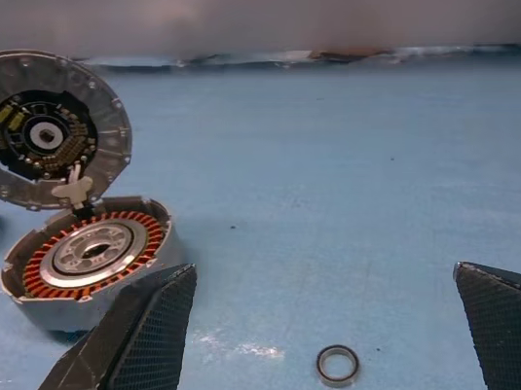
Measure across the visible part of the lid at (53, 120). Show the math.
Actual size ~ 9.4 cm
Endpoints: (53, 54), (53, 208)
Apparent size = 208 - 54 = 154 px
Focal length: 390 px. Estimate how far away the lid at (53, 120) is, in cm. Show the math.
Distance from the camera = focal length * actual size / apparent size = 390 * 9.4 / 154 = 23.8 cm
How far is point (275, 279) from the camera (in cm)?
23.2
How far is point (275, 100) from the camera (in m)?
0.451
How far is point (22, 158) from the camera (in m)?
0.231
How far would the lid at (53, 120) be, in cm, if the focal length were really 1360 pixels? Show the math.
Distance from the camera = focal length * actual size / apparent size = 1360 * 9.4 / 154 = 83.0 cm
